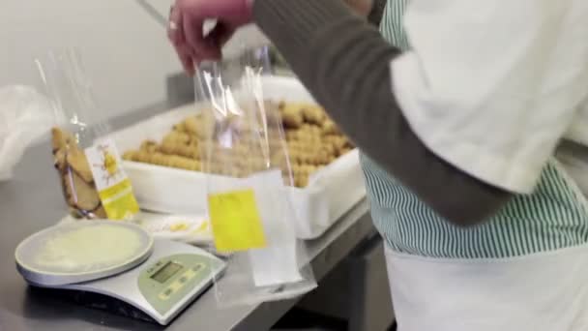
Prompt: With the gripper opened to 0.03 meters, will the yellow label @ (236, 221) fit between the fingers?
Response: No

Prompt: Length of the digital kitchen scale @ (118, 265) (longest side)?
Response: Roughly 0.24 meters at its longest.

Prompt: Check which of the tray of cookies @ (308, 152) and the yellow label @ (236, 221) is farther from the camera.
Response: The tray of cookies is further away.

